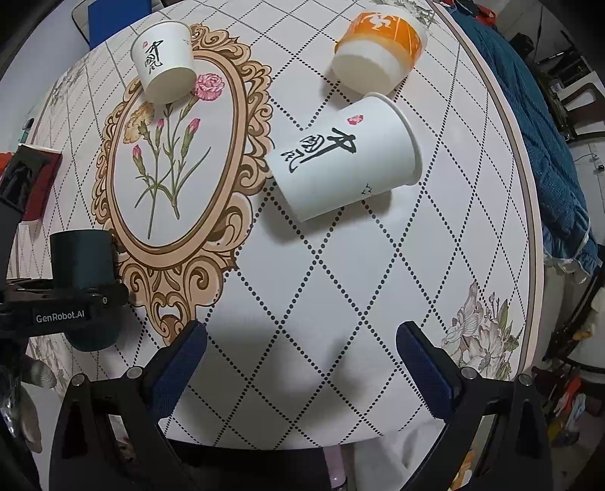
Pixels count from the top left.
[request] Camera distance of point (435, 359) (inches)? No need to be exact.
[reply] Around 3 in
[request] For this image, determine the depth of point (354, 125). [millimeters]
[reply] Around 119 mm
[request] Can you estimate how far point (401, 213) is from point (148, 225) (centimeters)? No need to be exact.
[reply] Around 23 cm
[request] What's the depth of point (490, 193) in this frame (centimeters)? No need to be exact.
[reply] Around 18 cm
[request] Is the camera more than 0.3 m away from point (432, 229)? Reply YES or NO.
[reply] NO
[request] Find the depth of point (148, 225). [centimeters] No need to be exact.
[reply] Around 18 cm
